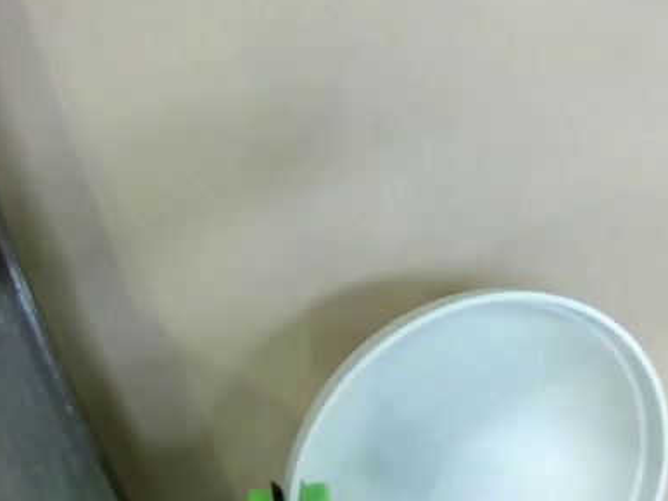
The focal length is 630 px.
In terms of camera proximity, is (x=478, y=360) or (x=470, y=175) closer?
(x=478, y=360)

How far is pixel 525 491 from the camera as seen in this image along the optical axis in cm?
16.6

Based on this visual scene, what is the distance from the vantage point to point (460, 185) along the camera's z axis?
7.25 inches

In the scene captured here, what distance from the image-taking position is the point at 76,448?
175mm

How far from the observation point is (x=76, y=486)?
0.579ft

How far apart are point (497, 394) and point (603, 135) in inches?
3.59

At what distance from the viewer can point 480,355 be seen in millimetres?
158

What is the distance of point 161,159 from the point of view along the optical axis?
17.1cm

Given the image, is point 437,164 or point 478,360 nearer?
point 478,360

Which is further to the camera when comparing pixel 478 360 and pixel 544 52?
pixel 544 52

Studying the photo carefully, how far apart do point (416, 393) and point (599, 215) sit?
0.088 meters

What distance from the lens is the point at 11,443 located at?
6.75 inches

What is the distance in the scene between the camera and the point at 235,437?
7.26 inches

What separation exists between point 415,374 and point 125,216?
3.60 inches

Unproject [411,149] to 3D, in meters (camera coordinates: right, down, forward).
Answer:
(0.023, -0.029, 0.181)

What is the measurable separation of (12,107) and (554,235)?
0.556 ft

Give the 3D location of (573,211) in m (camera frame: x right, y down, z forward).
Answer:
(0.077, -0.013, 0.191)

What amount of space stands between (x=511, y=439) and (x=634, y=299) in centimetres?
7.3

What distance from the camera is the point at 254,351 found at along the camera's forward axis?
182 millimetres

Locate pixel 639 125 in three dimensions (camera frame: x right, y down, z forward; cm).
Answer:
(10.3, -4.2, 19.0)

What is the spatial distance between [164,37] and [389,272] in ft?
0.309
